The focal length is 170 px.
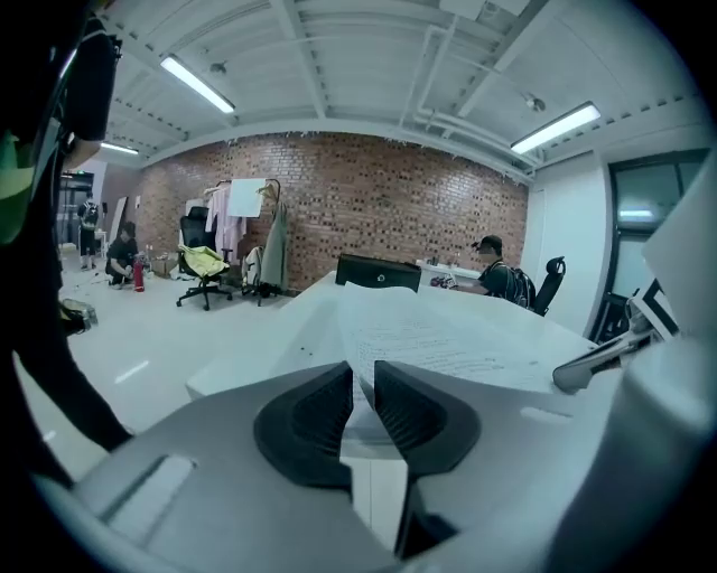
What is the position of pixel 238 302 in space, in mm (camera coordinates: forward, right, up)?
(1795, -1507, -270)

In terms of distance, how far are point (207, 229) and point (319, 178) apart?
1.564 meters

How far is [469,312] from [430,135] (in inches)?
100.56

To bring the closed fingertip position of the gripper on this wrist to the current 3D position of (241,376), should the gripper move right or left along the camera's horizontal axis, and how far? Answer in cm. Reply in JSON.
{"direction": "left", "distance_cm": 13.3}

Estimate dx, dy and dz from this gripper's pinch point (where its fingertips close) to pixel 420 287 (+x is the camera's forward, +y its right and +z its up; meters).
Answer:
(0.488, 0.213, 0.031)

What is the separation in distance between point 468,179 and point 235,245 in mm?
3342

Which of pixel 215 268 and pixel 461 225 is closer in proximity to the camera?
pixel 215 268

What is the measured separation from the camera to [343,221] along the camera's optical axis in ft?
6.993

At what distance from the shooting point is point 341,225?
7.038 feet

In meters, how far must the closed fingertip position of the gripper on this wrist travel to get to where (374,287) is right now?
0.352

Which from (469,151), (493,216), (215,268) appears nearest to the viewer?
(215,268)

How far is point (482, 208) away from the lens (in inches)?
79.36

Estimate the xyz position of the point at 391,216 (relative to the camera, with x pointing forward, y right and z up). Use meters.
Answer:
(2.102, 0.404, 0.845)

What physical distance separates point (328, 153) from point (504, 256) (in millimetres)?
3002

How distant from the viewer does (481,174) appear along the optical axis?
190.8 centimetres

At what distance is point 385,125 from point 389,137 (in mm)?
186

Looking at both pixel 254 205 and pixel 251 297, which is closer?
pixel 254 205

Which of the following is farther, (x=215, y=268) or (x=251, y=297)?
(x=251, y=297)

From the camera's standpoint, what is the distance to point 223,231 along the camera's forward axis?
172.6 cm

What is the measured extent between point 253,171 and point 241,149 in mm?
534

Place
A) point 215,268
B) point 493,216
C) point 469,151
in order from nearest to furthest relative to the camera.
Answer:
1. point 215,268
2. point 469,151
3. point 493,216

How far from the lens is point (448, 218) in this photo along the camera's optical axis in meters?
2.077

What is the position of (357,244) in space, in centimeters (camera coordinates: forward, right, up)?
(219.4, -3.6, 48.4)

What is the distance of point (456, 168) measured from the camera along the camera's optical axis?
1.918 m

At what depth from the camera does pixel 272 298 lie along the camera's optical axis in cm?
215.6

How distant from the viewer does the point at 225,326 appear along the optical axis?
4.382ft

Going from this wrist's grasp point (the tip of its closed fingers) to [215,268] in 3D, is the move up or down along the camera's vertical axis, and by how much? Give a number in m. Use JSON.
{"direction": "up", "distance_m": 0.193}
